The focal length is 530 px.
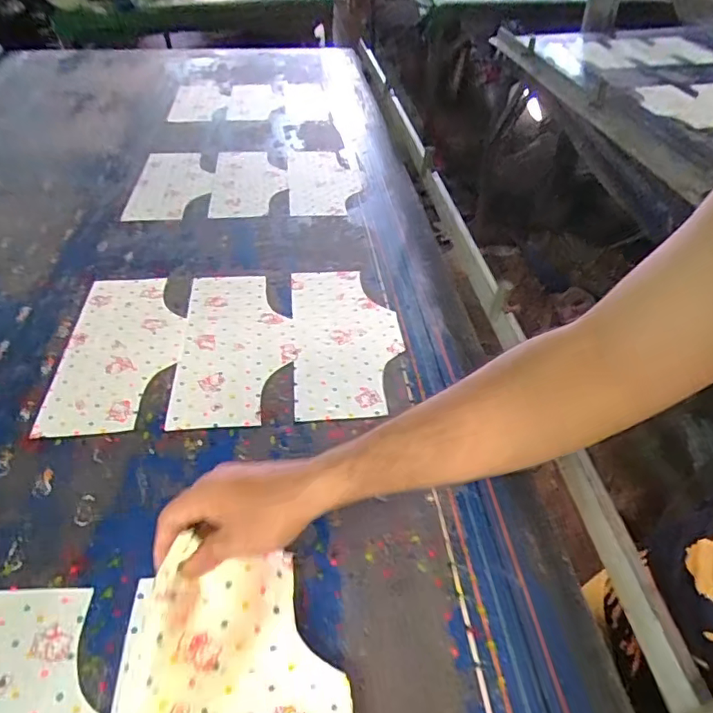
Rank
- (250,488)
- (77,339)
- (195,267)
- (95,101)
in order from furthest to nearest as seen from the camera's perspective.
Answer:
1. (95,101)
2. (195,267)
3. (77,339)
4. (250,488)

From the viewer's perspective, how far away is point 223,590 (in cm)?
42.9

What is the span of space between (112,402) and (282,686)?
40.3 cm

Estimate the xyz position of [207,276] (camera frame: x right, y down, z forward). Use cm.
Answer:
(-24.4, -13.2, 86.6)

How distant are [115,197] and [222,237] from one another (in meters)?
0.250

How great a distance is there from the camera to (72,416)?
0.636 metres

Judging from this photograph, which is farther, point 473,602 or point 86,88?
point 86,88

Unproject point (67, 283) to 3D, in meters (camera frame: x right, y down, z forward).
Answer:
(-0.464, -0.117, 0.849)

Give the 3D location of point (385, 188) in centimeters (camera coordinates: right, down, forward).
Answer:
(6.4, -37.6, 118.5)

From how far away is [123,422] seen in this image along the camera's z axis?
63.0cm

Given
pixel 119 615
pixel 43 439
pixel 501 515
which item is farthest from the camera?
pixel 43 439

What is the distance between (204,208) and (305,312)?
416mm

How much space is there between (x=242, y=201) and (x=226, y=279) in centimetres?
28.7

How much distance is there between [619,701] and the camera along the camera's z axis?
43.8 cm

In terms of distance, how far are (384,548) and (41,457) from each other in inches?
15.53

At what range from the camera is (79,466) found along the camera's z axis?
1.920 ft

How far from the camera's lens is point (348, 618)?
1.541 ft

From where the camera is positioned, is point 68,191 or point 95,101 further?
point 95,101

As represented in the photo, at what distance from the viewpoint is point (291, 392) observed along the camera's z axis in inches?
26.39

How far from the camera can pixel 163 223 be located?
1.005 meters

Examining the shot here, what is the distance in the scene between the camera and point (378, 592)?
19.33 inches

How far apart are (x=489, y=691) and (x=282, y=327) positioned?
51.1cm

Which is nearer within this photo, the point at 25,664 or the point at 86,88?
the point at 25,664
